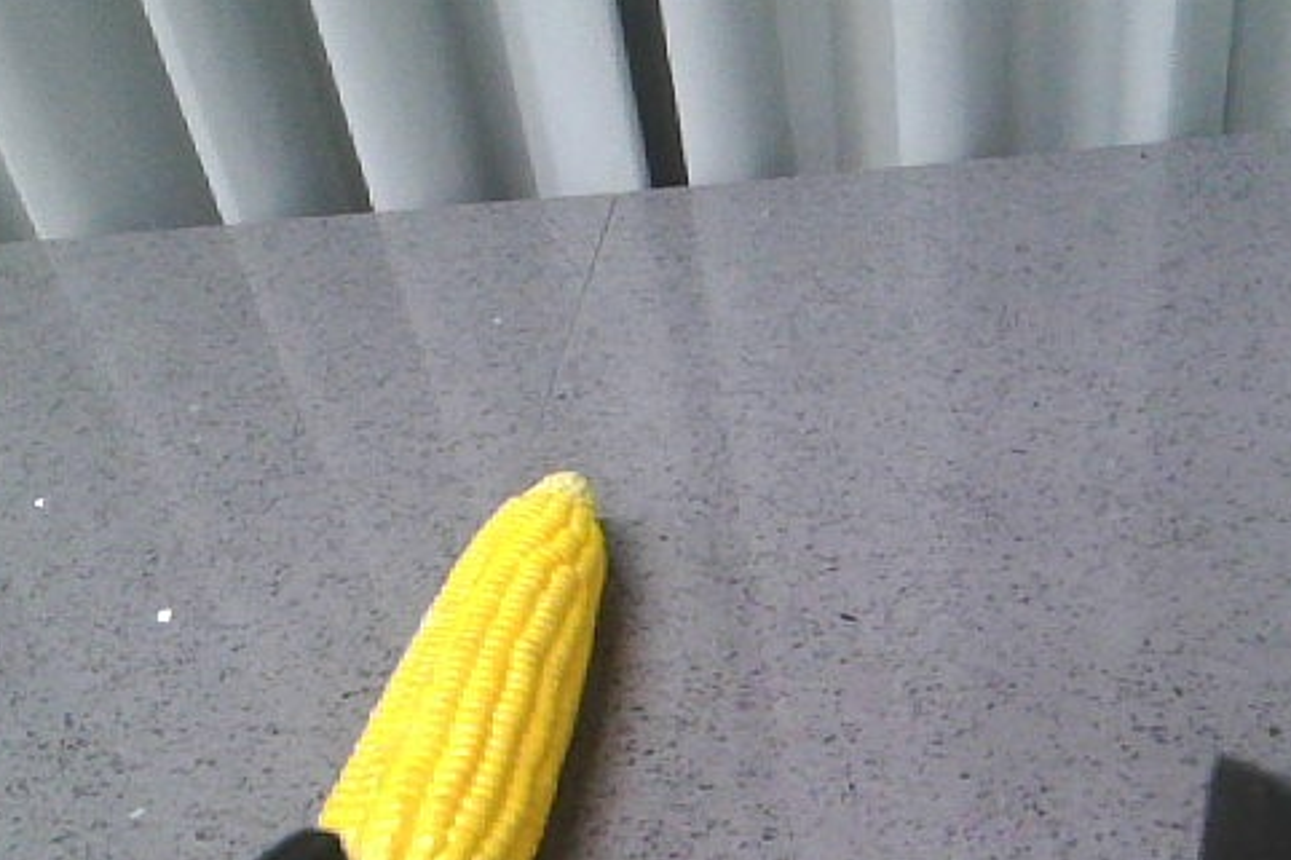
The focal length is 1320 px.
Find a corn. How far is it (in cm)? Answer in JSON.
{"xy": [445, 786], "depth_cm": 30.8}
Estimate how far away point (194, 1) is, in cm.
66.6
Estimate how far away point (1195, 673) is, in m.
0.372
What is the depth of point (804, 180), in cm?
69.1
